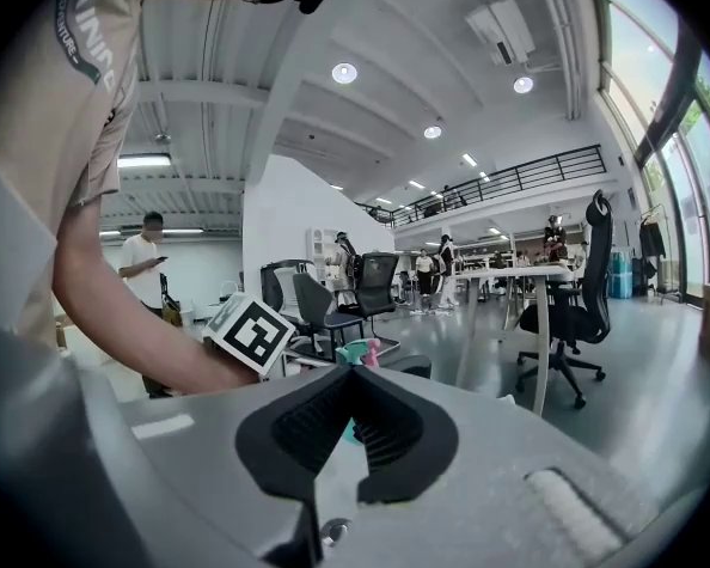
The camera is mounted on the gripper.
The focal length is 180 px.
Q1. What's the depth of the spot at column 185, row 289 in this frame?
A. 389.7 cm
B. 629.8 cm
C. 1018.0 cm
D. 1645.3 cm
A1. A

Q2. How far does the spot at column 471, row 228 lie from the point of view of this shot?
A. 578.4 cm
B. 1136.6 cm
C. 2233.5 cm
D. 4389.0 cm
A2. A

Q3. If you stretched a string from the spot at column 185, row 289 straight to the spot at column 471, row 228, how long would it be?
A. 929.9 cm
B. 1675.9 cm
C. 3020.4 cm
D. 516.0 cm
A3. A

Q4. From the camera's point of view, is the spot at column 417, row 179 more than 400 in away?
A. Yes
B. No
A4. B

